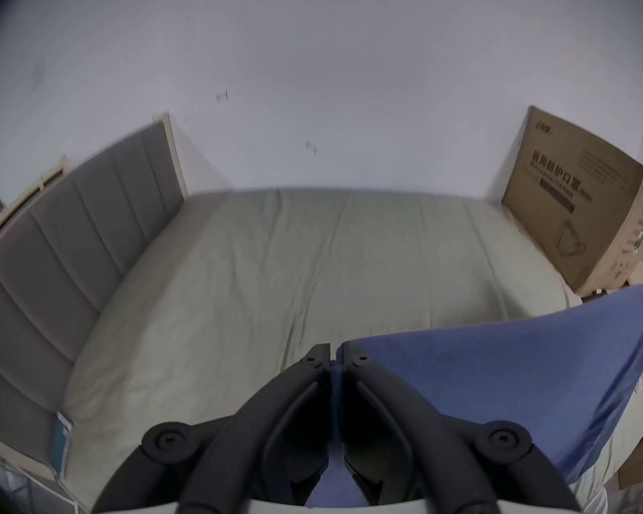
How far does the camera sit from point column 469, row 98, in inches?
24 in

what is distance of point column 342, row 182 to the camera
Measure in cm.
91 cm

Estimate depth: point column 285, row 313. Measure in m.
0.49 m

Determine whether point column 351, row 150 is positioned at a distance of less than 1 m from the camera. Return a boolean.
True

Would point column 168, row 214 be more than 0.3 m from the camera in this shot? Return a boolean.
True

